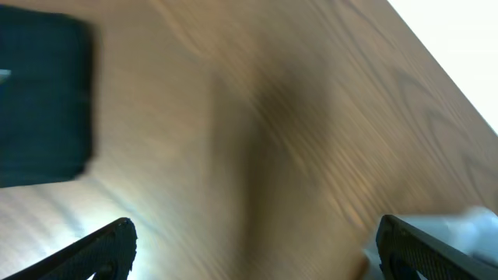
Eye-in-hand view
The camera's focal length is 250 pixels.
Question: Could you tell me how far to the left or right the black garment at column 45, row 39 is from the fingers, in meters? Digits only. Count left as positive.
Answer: 0.211

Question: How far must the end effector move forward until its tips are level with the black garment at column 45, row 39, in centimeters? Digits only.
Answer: 20.6

